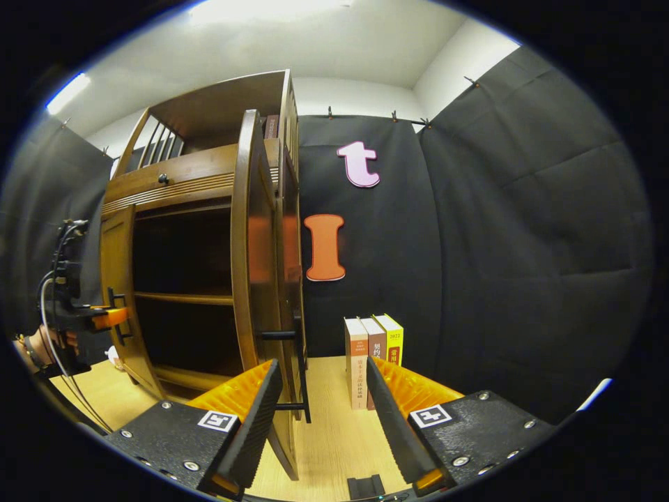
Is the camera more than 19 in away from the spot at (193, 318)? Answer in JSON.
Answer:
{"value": true}
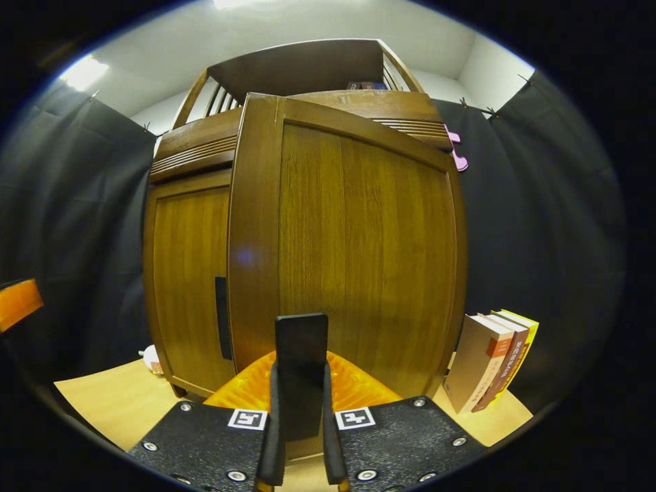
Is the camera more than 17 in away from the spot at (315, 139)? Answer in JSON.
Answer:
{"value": false}
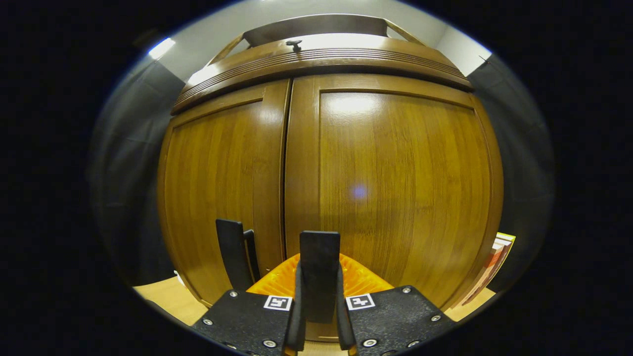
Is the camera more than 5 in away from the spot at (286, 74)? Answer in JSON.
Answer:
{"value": true}
